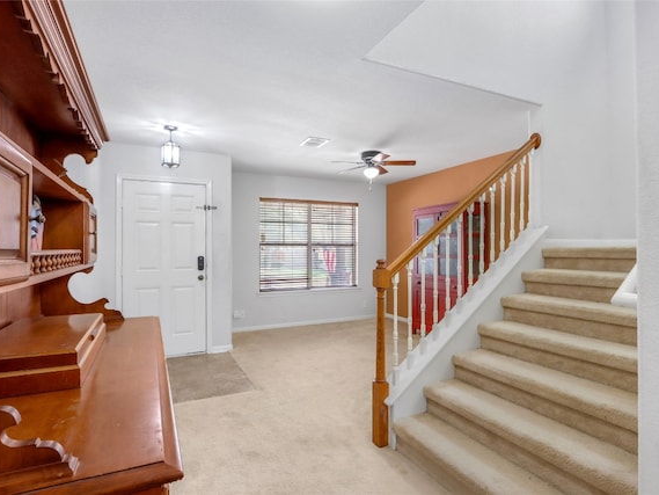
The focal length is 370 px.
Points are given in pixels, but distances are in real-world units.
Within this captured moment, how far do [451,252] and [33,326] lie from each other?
14.4ft

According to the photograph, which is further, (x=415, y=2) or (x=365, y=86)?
(x=365, y=86)

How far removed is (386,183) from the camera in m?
6.34

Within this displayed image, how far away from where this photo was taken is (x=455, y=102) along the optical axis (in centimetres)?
287

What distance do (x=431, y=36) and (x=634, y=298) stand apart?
2.01 m

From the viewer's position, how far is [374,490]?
1.92 metres

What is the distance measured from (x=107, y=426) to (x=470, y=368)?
83.5 inches

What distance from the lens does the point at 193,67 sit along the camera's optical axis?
2.25 metres

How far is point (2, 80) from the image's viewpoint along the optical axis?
1.03 meters

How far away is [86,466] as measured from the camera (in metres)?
0.62

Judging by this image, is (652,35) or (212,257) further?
(212,257)

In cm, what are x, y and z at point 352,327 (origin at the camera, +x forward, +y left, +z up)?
(564, -34, -121)

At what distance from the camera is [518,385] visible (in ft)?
6.78

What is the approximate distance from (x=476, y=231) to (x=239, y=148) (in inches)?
116

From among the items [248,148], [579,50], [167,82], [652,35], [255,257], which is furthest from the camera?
[255,257]

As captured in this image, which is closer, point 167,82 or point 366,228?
point 167,82

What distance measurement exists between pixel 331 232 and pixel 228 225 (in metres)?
2.09

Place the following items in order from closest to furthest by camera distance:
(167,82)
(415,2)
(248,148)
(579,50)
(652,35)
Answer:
(652,35), (415,2), (167,82), (579,50), (248,148)

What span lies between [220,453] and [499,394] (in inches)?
67.2

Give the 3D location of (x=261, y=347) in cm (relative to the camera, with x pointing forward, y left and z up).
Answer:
(458, 85, -124)

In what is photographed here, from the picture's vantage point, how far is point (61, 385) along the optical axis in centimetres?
91

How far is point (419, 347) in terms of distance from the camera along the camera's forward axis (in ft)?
8.22

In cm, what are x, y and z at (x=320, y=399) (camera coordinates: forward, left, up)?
(304, 8, -124)
